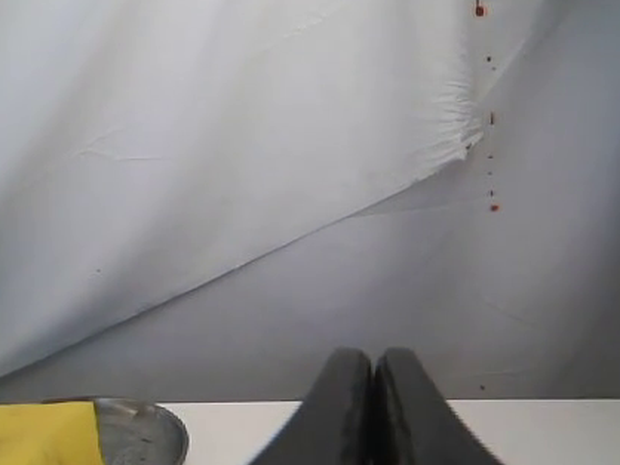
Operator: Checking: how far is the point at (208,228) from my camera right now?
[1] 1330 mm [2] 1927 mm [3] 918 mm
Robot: 3
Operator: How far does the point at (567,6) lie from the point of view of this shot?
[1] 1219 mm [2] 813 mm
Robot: 2
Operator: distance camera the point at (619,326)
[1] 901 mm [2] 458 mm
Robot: 1
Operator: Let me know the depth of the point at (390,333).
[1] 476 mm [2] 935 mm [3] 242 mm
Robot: 2
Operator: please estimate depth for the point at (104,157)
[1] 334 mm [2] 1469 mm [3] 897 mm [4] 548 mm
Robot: 3
